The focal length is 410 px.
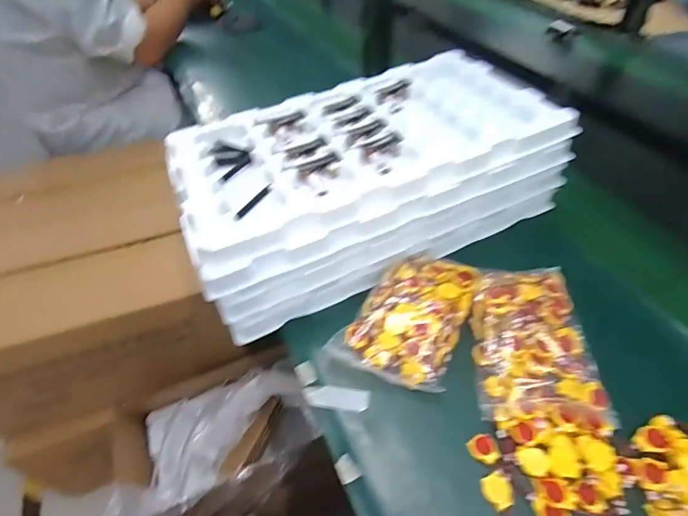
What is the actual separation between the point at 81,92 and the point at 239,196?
96.7 centimetres

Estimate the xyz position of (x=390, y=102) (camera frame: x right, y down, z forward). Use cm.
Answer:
(6.1, -20.3, 53.1)

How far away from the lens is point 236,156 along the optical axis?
49.7 cm

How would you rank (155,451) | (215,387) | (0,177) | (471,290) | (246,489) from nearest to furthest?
(471,290) → (246,489) → (155,451) → (215,387) → (0,177)

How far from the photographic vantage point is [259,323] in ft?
1.412

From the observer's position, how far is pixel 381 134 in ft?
1.572

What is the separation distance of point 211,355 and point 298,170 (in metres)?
0.551

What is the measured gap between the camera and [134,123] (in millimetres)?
1184

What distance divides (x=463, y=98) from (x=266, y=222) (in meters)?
0.302

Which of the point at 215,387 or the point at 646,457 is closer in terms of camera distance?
the point at 646,457

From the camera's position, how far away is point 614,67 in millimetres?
993

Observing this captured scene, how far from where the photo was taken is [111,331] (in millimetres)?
727

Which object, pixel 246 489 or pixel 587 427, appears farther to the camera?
pixel 246 489

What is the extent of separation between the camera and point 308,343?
0.456 meters

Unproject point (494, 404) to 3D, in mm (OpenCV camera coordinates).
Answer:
(132, 129, 355)

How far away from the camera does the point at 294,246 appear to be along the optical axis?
393mm

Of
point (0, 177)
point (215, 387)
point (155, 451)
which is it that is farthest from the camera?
point (0, 177)

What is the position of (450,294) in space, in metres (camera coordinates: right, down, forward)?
(0.111, 0.038, 0.422)

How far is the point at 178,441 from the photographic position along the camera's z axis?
2.640ft

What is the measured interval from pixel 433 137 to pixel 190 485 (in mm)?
745

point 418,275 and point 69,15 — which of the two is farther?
point 69,15

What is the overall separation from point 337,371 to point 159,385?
0.587m

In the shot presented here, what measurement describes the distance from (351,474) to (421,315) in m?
0.156
